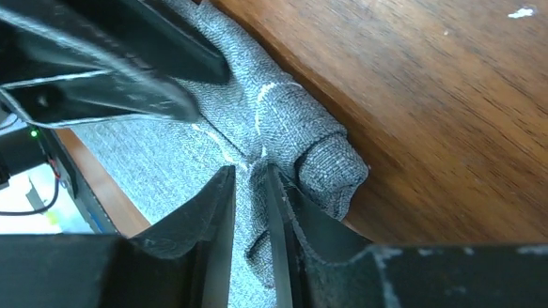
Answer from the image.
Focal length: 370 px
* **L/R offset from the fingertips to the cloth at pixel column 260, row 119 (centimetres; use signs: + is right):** 0.4
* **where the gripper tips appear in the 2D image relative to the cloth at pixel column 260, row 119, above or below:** below
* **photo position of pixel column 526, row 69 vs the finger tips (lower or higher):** higher
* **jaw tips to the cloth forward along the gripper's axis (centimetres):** 0.5
